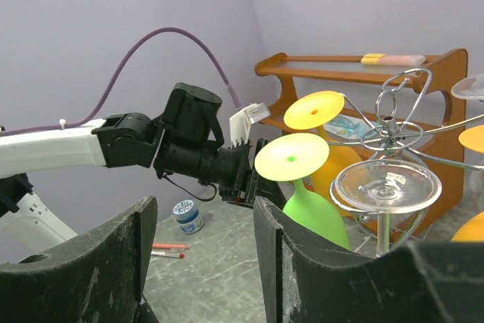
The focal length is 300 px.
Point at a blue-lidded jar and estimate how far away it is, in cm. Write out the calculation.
Position in the image: (185, 211)
Opposite edges: (180, 202), (195, 232)
Span in pixels = √((195 − 180)² + (232 − 202)²) = 34 px
Actual span ≈ 8.9 cm
Depth = focal length × actual span ÷ span in pixels = 300 × 8.9 ÷ 34 = 78.5 cm
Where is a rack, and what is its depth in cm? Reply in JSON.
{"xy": [322, 68], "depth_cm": 68.0}
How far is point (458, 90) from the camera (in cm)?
48.1
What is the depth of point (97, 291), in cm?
7.6
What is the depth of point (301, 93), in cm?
93.6
